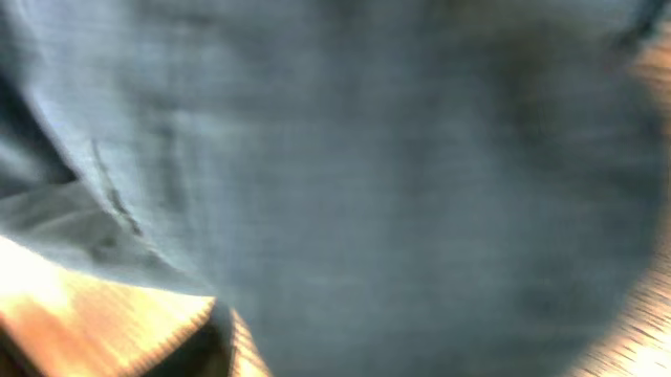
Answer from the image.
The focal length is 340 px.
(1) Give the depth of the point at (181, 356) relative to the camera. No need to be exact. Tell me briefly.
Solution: Looking through the camera, the point at (181, 356) is about 6 centimeters away.
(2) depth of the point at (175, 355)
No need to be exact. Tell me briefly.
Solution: The distance between the lens and the point at (175, 355) is 6 centimeters.
